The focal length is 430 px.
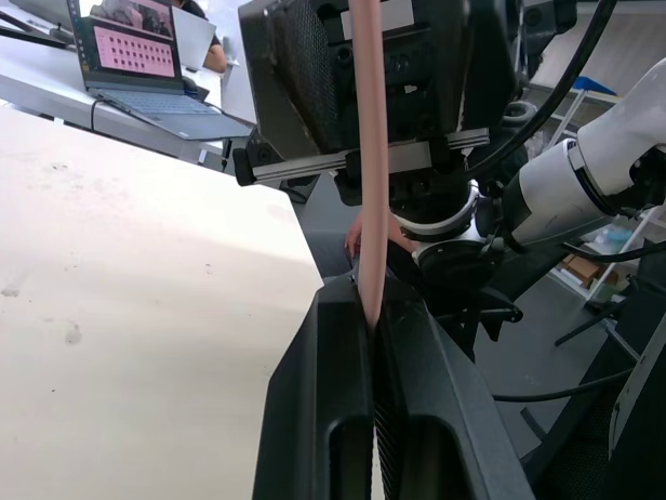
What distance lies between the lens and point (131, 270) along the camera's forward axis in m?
0.34

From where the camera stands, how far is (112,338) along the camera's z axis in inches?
10.52

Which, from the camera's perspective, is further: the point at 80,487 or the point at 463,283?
the point at 463,283

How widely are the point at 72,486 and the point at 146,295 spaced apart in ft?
0.50

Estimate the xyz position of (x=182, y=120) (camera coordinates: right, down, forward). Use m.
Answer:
(-0.305, -0.260, 0.854)

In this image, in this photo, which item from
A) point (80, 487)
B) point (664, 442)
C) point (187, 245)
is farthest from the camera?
point (187, 245)

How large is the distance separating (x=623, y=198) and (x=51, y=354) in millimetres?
352

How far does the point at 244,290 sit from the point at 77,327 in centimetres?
14.2

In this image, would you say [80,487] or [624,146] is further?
[624,146]

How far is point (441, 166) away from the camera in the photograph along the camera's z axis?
0.16 m

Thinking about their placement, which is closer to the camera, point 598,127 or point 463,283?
point 598,127

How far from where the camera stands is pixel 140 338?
0.909 ft

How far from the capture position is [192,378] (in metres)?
0.27

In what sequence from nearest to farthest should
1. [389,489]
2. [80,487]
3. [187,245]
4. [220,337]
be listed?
1. [389,489]
2. [80,487]
3. [220,337]
4. [187,245]

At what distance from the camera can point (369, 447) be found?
6.0 centimetres

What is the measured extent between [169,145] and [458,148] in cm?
74.0

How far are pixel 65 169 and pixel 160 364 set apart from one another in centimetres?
29.3

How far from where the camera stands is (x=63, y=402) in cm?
21.6

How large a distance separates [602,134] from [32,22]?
1282 mm

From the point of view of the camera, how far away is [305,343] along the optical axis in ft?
0.23

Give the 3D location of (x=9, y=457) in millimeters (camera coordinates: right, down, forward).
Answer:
(-141, 90, 183)

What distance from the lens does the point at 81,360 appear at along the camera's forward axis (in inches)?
9.55

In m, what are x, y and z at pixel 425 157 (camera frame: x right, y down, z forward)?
(0.034, -0.034, 0.157)
